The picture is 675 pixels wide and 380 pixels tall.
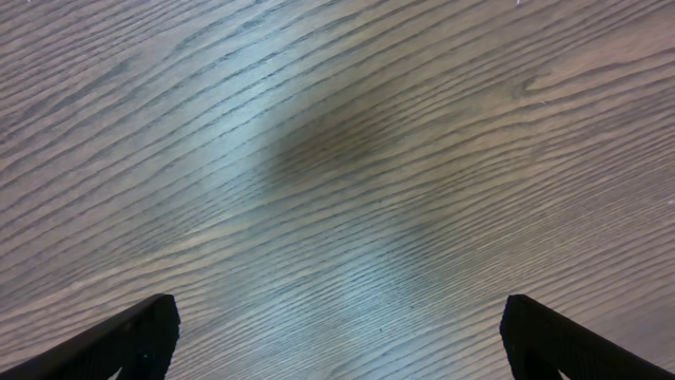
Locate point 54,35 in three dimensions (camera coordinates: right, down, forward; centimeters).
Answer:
(-17.0, -9.3, 20.6)

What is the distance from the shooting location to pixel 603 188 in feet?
0.889

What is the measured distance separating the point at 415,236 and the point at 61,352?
0.235m

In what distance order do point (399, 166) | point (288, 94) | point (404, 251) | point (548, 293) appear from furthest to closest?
1. point (548, 293)
2. point (404, 251)
3. point (399, 166)
4. point (288, 94)

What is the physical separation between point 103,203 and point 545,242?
13.41 inches

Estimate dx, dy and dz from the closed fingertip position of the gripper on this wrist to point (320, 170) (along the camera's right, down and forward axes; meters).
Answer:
(-0.010, -0.048, 0.150)

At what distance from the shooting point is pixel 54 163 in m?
0.227

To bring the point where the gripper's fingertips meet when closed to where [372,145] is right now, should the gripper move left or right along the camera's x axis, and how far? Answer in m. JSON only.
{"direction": "right", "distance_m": 0.027}

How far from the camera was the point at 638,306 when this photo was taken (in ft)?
1.019

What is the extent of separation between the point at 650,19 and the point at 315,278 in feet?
0.988

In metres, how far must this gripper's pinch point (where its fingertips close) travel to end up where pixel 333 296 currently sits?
0.188

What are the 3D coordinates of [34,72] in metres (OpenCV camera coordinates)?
(-0.186, -0.072, 0.211)

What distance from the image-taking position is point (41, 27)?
0.670 feet

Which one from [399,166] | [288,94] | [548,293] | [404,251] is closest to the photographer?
[288,94]

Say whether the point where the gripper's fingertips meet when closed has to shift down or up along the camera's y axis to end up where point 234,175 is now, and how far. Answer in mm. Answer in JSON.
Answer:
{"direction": "up", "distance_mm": 44}

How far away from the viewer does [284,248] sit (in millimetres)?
260

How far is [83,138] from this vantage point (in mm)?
224

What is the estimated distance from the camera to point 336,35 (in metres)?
0.221

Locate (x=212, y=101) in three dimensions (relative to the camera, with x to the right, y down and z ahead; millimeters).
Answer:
(-80, -57, 225)

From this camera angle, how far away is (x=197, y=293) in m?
0.264

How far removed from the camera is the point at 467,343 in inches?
11.95

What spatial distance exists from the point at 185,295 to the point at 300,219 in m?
0.109

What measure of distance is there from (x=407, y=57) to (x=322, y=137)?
7.8 cm

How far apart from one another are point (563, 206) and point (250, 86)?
0.844 ft

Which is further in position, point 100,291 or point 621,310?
point 621,310

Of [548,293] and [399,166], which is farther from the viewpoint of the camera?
[548,293]
